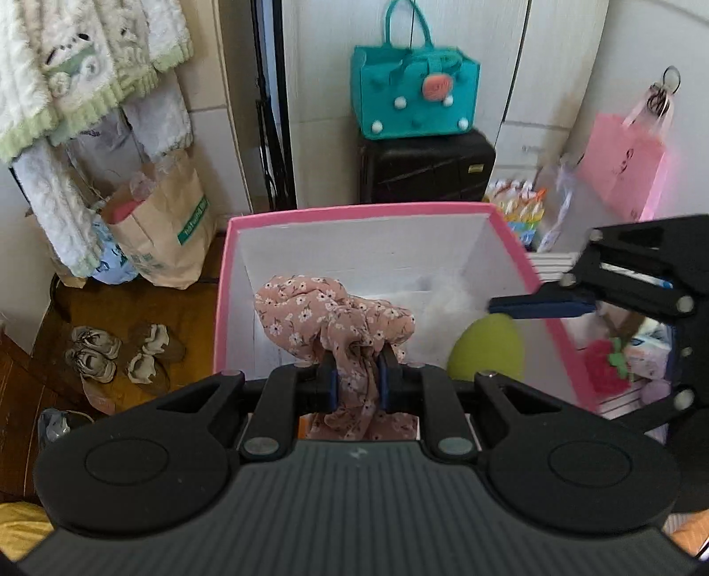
[request] Give the depth of pixel 496,142 relative to the camera. Use centimeters. Number only.
[reply] 100.9
[request] closer to camera: pixel 560,368 or pixel 571,187?
[reply] pixel 560,368
[request] Need the closer of pixel 79,197 and pixel 577,198 to the camera.
[reply] pixel 79,197
[request] does pixel 600,118 exceed 160 cm in distance from the camera
Reply YES or NO.
[reply] NO
